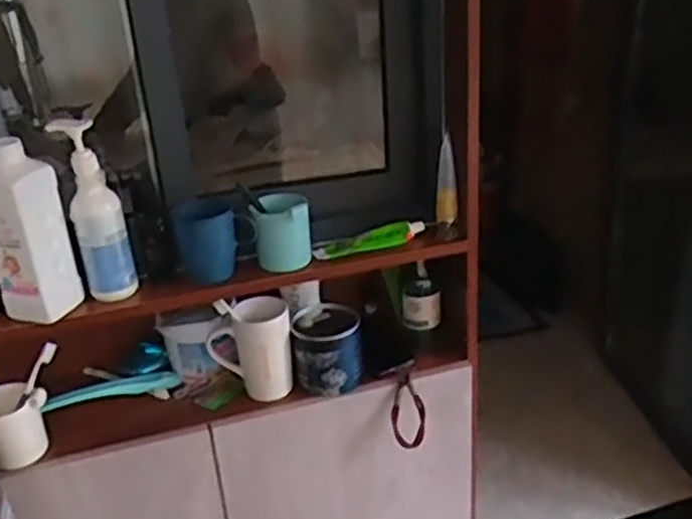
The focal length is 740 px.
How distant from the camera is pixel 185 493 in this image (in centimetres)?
115.9

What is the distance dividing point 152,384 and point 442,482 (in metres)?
0.53

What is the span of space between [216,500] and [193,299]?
32.9 centimetres

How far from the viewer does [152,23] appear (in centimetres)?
97.4

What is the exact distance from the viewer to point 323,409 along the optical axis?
1156mm

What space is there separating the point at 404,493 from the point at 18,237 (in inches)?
29.78

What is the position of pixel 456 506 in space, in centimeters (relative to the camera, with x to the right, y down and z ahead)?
(20.4, 45.7, 136.8)

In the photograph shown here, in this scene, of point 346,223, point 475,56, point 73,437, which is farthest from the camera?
point 346,223

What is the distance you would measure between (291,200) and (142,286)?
248 mm

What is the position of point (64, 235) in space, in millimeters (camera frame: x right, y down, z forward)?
(-368, -31, 991)

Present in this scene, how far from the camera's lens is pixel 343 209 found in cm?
122.0

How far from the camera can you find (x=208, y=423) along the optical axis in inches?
44.50

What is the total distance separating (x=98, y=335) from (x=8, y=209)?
40.1cm

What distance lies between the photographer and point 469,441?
50.50 inches

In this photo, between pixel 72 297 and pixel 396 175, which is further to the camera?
pixel 396 175

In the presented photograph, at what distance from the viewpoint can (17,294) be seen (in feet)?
3.24

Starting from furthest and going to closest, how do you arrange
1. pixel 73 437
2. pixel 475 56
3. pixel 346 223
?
pixel 346 223 → pixel 73 437 → pixel 475 56

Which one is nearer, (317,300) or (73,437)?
(73,437)

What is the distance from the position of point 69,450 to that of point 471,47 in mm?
807

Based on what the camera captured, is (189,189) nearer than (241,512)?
Yes

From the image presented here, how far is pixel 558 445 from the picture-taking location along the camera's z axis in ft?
7.07

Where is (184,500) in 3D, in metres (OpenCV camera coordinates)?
(-0.249, 0.373, 1.164)

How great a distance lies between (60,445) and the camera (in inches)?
43.32
